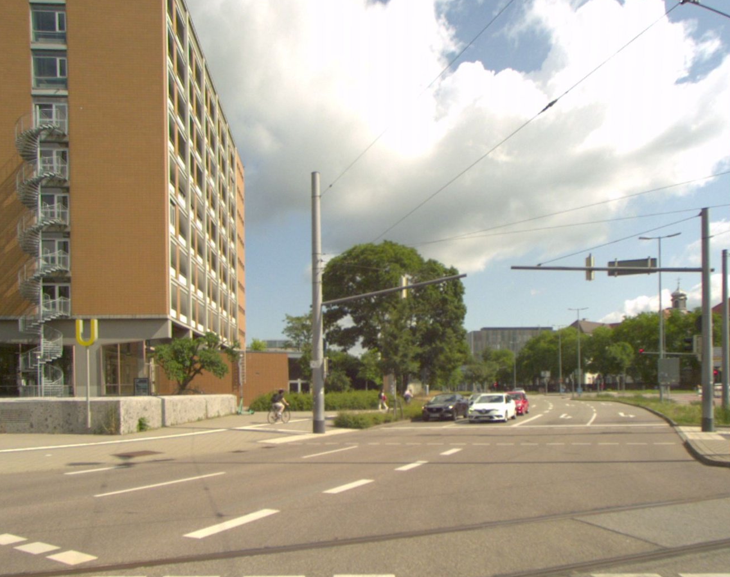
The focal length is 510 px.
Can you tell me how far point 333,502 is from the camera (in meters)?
7.59

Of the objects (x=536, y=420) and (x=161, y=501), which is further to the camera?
(x=536, y=420)

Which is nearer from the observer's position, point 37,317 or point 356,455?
point 356,455

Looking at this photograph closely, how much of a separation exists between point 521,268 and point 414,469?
35.6 feet

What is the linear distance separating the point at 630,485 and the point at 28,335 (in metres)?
45.2

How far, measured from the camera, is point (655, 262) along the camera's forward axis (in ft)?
59.1

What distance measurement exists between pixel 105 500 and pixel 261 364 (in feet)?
125

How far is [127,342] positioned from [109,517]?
3766cm

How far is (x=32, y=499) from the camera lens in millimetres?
8206

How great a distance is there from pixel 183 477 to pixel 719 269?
17281mm

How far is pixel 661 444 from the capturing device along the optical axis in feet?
45.2

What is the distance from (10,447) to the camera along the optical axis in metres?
15.3

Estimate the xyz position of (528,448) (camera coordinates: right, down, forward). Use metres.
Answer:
(4.53, 4.42, 13.74)

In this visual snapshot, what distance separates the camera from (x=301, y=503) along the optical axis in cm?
733

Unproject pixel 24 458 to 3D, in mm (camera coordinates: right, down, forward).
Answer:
(-9505, 4667, 13333)

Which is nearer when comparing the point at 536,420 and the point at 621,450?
the point at 621,450

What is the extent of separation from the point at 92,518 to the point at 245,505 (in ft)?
6.93

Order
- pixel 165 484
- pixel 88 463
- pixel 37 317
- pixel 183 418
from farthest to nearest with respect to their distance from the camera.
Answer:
pixel 37 317
pixel 183 418
pixel 88 463
pixel 165 484

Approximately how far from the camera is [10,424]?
1888 cm

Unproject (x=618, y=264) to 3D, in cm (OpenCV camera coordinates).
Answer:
(862, -68, 1830)

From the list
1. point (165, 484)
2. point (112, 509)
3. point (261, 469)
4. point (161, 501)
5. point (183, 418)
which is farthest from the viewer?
point (183, 418)

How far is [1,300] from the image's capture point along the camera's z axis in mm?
40532

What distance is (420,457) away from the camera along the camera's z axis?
12383 millimetres
